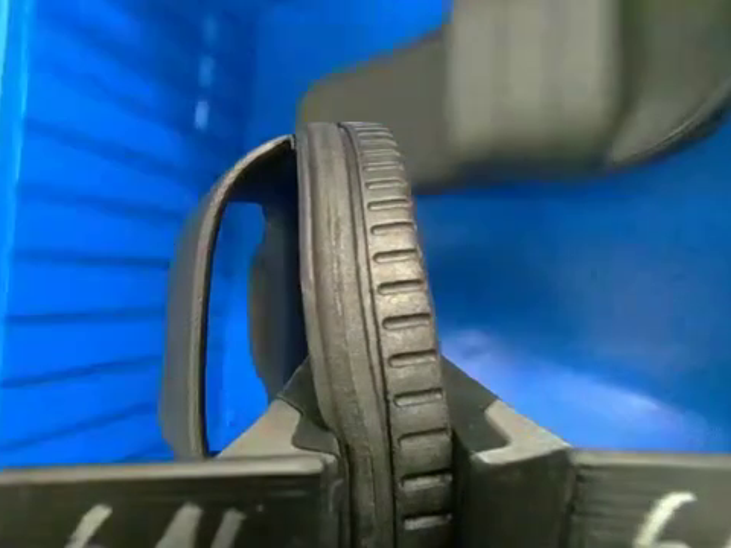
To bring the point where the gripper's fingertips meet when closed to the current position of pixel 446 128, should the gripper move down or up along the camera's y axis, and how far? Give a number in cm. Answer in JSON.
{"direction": "up", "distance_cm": 8.9}

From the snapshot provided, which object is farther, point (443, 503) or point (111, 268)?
point (111, 268)

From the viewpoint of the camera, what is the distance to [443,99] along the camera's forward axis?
24.4 centimetres

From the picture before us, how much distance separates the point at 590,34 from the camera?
0.213m

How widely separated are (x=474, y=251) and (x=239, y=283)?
0.184m

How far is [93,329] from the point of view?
0.899ft

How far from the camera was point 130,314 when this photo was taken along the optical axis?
0.982ft

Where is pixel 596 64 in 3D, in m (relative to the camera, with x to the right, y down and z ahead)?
(0.097, -0.088, 0.214)

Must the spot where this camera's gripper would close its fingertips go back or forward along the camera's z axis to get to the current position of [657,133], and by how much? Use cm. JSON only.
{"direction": "forward", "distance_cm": 11.6}

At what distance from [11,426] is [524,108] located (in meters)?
0.290

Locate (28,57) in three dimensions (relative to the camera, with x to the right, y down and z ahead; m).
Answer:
(-0.161, -0.104, 0.222)

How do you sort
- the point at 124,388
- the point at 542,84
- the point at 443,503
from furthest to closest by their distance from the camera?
the point at 124,388
the point at 542,84
the point at 443,503

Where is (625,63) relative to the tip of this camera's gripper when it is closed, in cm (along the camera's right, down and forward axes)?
(10.8, -10.9, 10.9)

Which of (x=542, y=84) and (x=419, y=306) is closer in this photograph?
(x=419, y=306)

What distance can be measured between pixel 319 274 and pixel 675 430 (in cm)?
30.5

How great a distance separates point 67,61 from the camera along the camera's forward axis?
9.47 inches

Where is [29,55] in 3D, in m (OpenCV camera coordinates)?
(-0.160, -0.105, 0.222)

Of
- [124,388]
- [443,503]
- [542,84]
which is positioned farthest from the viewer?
[124,388]

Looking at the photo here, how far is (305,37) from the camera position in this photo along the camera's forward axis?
0.379 metres

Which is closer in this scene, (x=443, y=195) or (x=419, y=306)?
(x=419, y=306)

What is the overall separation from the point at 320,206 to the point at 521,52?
0.589 ft

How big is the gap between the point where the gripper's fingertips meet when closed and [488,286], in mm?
246

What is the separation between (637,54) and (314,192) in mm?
201

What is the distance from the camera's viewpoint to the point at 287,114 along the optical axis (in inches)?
15.22

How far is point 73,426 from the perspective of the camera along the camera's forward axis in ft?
0.874

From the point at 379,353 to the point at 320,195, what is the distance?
0.098 feet

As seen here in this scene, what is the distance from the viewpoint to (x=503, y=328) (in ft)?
1.109
